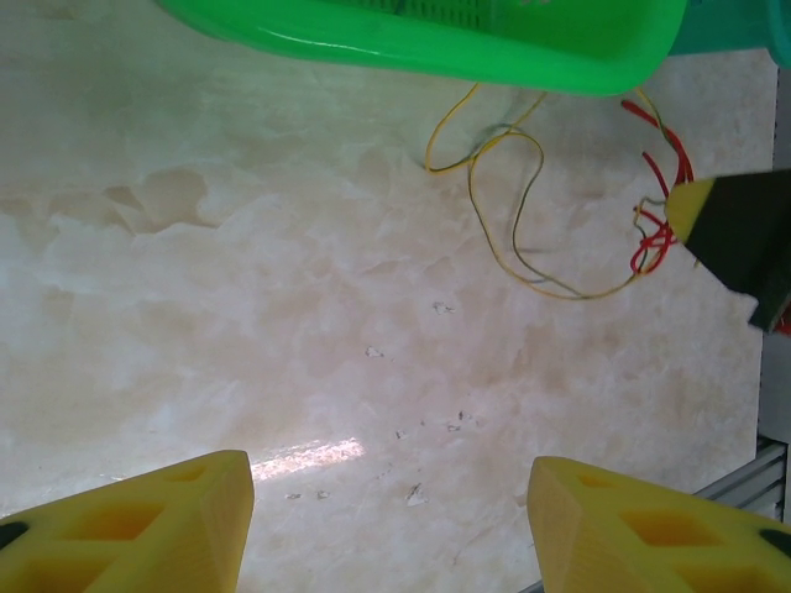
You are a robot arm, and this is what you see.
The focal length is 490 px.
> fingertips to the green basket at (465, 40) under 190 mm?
Yes
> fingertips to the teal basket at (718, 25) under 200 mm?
No
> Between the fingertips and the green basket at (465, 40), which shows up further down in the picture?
The fingertips
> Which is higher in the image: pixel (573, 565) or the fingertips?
The fingertips
